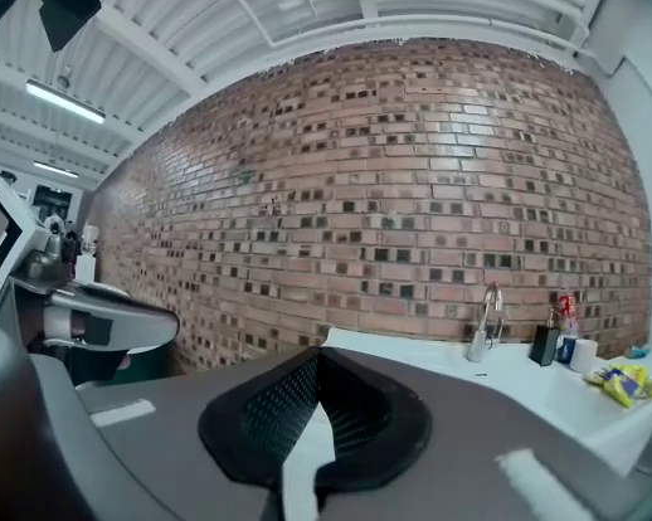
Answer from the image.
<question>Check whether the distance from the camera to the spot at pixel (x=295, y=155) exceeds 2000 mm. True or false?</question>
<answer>false</answer>
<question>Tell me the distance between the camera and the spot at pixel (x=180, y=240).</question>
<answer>1046 mm</answer>
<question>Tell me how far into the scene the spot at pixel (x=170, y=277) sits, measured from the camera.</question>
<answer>1056 mm</answer>
